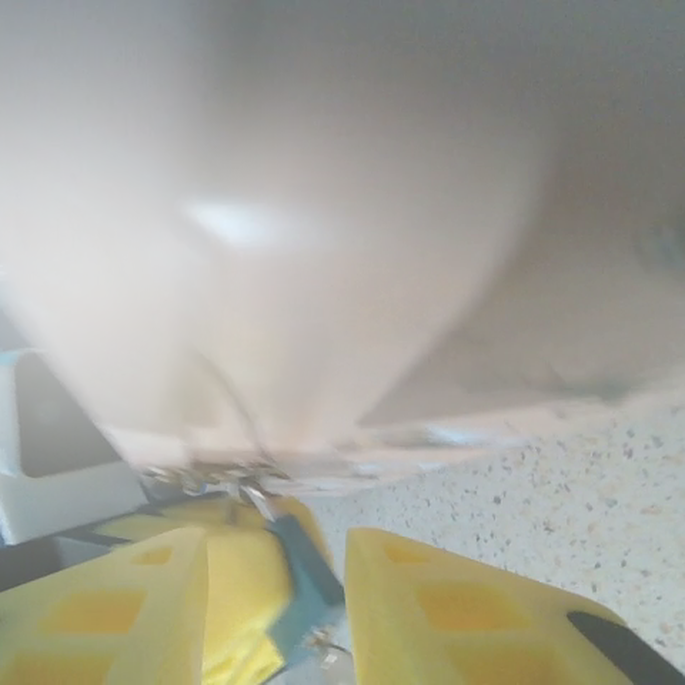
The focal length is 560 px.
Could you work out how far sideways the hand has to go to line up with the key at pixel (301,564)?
Right 0.006m.
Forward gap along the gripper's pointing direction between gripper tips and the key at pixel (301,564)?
0.019m.
